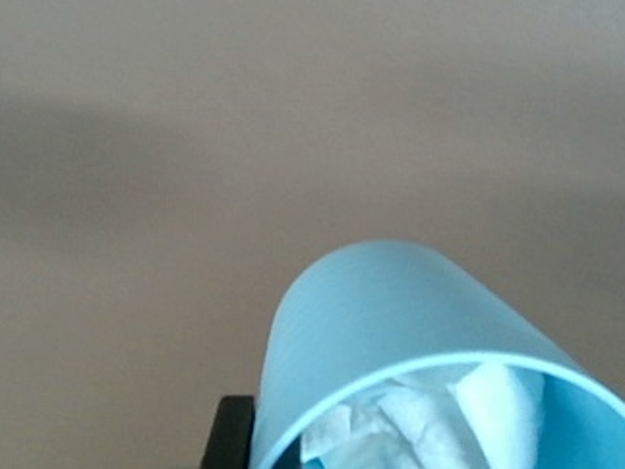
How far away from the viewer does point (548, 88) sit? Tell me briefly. Point (548, 88) is at a depth of 15.3 inches.
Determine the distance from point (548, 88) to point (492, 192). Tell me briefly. The straight-line distance between point (548, 88) and point (492, 192) is 2.5 inches.
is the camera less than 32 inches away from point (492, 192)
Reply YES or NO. YES
